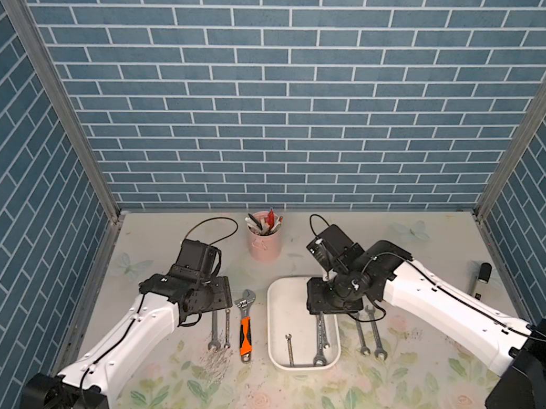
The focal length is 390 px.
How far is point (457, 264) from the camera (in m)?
1.113
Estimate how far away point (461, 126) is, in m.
1.037
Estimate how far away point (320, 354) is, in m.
0.931
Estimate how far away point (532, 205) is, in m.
1.032
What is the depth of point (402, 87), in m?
0.949
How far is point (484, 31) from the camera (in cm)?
85.5
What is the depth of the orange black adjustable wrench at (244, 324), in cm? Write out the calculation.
Opposite edges: (242, 359), (246, 288)
Real size ~ 18.6 cm
Size in pixels = sqrt((246 - 242)**2 + (359 - 288)**2) = 71 px
Depth = focal length * real size / size in pixels = 390 * 18.6 / 71 = 102.2 cm
